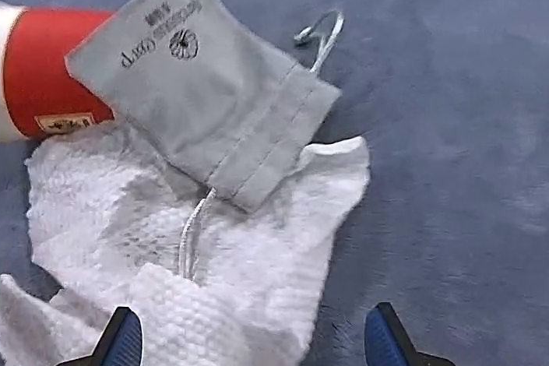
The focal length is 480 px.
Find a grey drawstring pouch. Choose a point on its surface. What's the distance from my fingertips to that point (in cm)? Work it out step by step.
Where the fingertips would meet: at (257, 331), depth: about 12.9 cm
Grey drawstring pouch: at (226, 104), depth: about 19.2 cm
Ahead = object depth - fingertip depth = 19.2 - 12.9 = 6.3 cm
Right of the fingertips: about -1.2 cm
Down from the fingertips: about -7.4 cm
Total distance = sqrt(ahead^2 + right^2 + down^2) = sqrt(6.3^2 + (-1.2)^2 + (-7.4)^2) = 9.8 cm
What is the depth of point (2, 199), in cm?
21.7
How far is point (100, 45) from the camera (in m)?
0.173
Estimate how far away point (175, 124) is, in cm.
18.1
